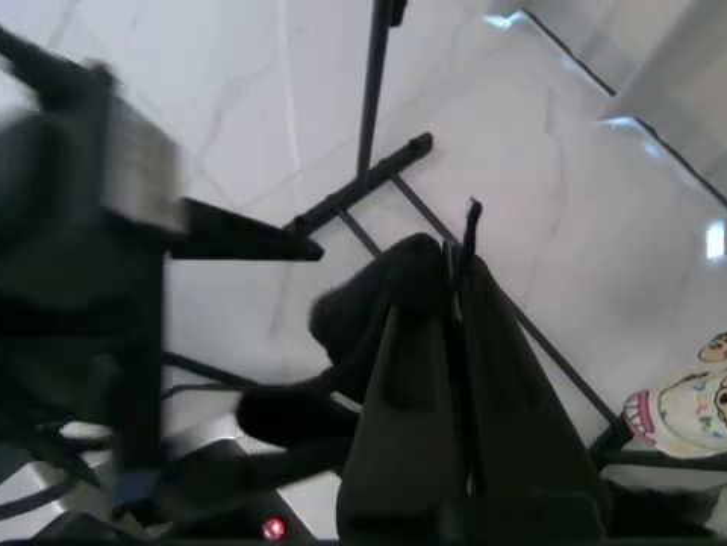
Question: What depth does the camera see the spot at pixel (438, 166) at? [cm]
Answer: 106.1cm from the camera.

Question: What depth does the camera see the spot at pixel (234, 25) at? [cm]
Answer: 112.1cm from the camera.

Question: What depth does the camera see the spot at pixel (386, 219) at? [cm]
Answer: 101.4cm from the camera.

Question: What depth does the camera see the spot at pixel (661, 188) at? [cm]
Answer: 107.2cm from the camera.

